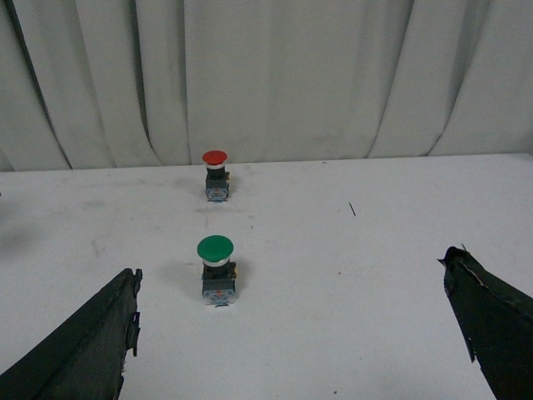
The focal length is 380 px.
If the red-capped button at 212,157 were perfectly sharp in this shot, would any blur on the green button at 214,247 come from it being in front of the focus or behind the focus? In front of the focus.
For which would a laser rangefinder at the camera measure a shorter light flight time: the green button at 214,247 or the red-capped button at 212,157? The green button.
